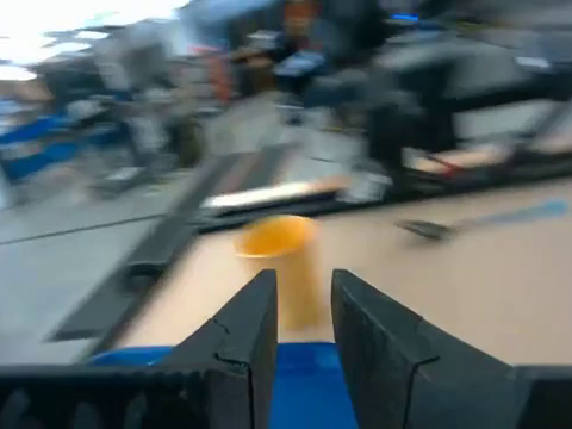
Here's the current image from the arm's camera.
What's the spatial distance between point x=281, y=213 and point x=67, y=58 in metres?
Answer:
4.34m.
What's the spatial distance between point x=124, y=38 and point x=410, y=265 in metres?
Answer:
4.57m.
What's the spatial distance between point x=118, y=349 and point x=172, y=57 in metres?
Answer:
4.50m.
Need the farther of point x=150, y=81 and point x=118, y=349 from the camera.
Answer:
Point x=150, y=81.
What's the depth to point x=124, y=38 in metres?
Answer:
4.12m.
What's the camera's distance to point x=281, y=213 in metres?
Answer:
0.70m.
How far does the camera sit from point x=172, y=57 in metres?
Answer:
4.36m.
